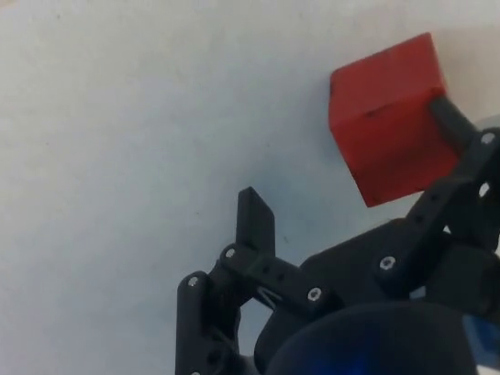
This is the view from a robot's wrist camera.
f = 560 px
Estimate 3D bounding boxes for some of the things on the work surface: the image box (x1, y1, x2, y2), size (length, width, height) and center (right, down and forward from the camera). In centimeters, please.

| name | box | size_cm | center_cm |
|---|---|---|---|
| red cube | [329, 33, 458, 206] | [4.7, 4.6, 5.7] | [6.7, -3.3, 25.2] |

